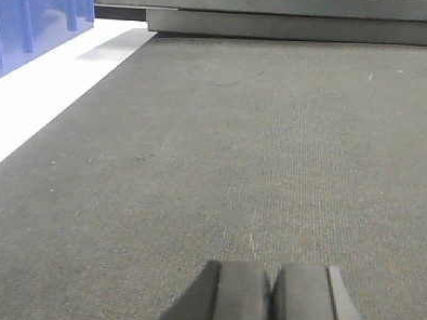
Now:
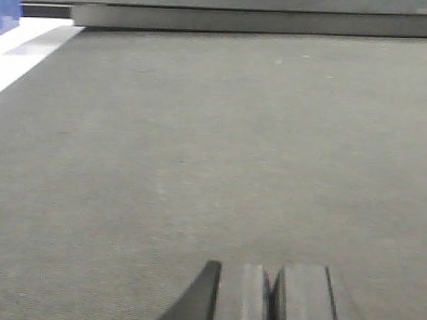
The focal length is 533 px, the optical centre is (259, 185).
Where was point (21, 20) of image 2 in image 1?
[95, 21]
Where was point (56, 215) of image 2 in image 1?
[135, 271]
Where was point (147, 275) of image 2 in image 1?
out of view
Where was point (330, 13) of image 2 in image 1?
[422, 22]
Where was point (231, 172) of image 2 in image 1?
[335, 220]
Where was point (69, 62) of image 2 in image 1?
[144, 70]
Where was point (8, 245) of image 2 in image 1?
[79, 313]
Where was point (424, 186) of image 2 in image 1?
out of view
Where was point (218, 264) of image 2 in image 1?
on the gripper
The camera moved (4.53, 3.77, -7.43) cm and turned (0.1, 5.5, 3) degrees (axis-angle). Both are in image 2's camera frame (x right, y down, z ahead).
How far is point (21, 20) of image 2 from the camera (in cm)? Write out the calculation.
Match in image 1: (95, 21)
Lens distortion: small
With the camera's turn undone = (95, 21) rotated by (-0.1, -5.5, -3) degrees = (28, 27)
Shift in x = 28 - 21 = 7 px, too small to triangulate
Depth ~ 120.0 cm
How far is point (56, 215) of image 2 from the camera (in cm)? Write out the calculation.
Match in image 1: (135, 271)
Lens distortion: small
With the camera's turn undone = (135, 271) rotated by (-0.1, -5.5, -3) degrees = (85, 282)
Shift in y = 282 - 215 = 67 px
Pixels from centre = 282 - 185 = 97 px
Depth = (focal length * move down - pixels from centre * move ahead) / shift = (533 * 3.77 - 97 * (-7.43)) / 67 = (2009.41 - (-720.71)) / 67 = 2730.12 / 67 = 40.7 cm
